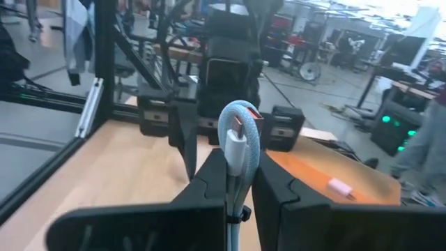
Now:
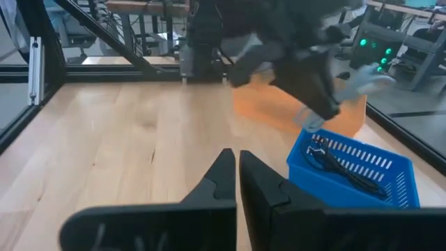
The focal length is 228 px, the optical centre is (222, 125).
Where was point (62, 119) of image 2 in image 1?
[101, 157]
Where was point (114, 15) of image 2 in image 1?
[157, 56]
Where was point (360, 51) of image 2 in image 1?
[382, 126]
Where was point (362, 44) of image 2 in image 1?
[384, 120]
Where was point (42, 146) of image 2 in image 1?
[80, 182]
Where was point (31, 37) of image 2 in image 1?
[95, 78]
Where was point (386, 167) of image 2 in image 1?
out of view
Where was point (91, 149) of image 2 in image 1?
[123, 195]
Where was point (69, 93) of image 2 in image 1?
[110, 130]
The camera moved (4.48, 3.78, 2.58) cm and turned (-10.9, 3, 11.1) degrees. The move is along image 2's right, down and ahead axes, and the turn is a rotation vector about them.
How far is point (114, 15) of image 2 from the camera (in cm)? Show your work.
Match in image 1: (157, 56)
Lens distortion: small
With the camera's turn undone = (157, 56) rotated by (10.9, -3, -11.1) degrees = (121, 20)
Disparity in x = 121 - 114 = 7 px, too small to triangulate
Depth ~ 163.1 cm
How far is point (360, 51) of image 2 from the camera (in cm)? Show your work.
Match in image 1: (382, 126)
Lens distortion: small
With the camera's turn undone = (382, 126) rotated by (10.9, -3, -11.1) degrees = (362, 53)
Disparity in x = 362 - 360 = 2 px, too small to triangulate
Depth ~ 312.6 cm
